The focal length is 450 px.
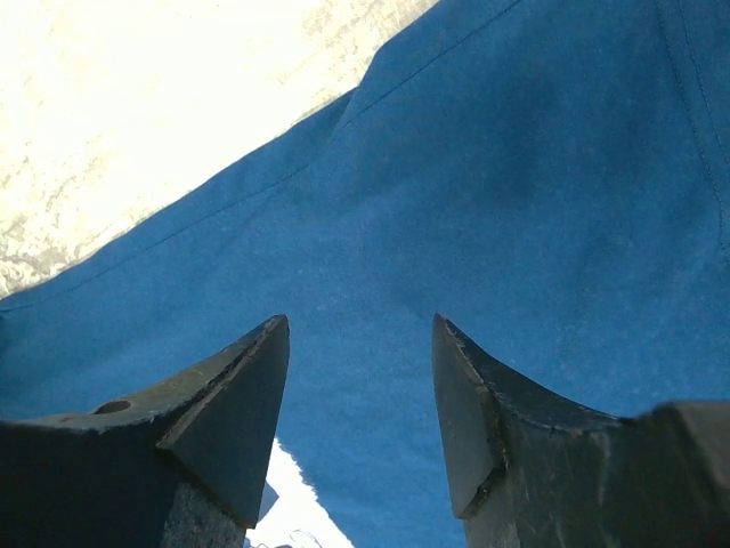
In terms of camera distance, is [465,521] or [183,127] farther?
[183,127]

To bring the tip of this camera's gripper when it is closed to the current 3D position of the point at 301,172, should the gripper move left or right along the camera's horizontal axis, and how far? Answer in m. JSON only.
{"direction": "left", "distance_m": 0.026}

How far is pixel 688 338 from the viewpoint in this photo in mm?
201

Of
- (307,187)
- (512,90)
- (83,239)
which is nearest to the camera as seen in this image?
(512,90)

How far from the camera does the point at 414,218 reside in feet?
0.65

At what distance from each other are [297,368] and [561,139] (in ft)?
0.54

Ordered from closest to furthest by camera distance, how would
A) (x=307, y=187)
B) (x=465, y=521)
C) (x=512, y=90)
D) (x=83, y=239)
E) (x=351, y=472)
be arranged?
(x=465, y=521)
(x=512, y=90)
(x=307, y=187)
(x=83, y=239)
(x=351, y=472)

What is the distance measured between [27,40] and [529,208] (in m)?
0.23

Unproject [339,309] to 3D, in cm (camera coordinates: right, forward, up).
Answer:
(-1.7, 22.0, -1.9)

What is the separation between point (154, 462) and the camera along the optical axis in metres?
0.06

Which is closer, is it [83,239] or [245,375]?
[245,375]

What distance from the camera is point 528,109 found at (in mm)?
174

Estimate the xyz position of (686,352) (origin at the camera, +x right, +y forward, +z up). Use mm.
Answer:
(143, 204, -37)

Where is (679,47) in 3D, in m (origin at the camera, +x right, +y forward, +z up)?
(0.110, 0.160, 0.081)

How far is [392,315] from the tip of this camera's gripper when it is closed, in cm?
7.0

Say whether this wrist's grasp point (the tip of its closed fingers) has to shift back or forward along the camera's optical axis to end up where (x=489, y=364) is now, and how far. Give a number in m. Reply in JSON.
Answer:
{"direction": "back", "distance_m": 0.048}

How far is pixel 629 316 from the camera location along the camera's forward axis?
0.20 meters

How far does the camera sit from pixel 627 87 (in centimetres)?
16.7

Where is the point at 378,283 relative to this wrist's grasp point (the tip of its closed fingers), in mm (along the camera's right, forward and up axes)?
(7, 63, 13)

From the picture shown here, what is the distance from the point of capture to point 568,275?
0.20 metres

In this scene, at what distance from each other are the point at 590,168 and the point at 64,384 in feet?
1.00

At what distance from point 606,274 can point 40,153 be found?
10.58 inches

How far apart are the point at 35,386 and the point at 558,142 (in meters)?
0.32

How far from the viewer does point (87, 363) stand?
0.26 m

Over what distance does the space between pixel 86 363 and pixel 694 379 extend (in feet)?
1.05

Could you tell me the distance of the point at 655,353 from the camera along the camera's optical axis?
0.676 ft

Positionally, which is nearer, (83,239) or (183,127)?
(183,127)
